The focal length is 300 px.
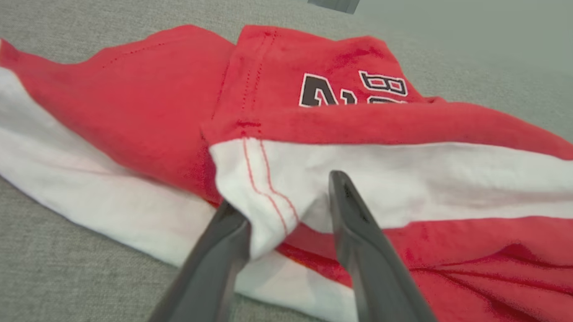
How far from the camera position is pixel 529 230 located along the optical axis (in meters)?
0.117

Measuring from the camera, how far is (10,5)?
0.174m

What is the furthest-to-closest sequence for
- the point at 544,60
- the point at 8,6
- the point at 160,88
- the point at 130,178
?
the point at 544,60 → the point at 8,6 → the point at 160,88 → the point at 130,178

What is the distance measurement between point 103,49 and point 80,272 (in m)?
0.112

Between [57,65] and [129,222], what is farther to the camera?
[57,65]

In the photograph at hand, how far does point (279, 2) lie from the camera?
10.71 inches

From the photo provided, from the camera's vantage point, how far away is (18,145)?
116mm

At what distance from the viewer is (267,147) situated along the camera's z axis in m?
0.097

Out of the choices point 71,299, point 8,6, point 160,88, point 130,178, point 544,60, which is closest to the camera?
point 71,299

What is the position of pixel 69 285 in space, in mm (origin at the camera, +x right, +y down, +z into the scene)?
(-74, 42, 100)

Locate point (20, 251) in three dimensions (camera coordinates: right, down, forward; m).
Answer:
(-0.093, 0.032, 0.101)

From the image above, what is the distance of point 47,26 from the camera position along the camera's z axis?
169 mm

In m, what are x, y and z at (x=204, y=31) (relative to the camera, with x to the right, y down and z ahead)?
(-0.050, -0.079, 0.183)

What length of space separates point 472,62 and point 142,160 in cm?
32.1

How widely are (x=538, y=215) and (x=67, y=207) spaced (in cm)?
19.2

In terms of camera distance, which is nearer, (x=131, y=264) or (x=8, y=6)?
(x=131, y=264)

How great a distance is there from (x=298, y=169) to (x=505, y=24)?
785 mm

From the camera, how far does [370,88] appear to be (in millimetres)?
158

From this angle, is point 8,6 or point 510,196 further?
point 8,6

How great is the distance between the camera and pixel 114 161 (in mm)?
118

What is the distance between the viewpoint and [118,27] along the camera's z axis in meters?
0.185

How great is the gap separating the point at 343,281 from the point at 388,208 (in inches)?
1.31

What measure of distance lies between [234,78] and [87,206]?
8.7 centimetres
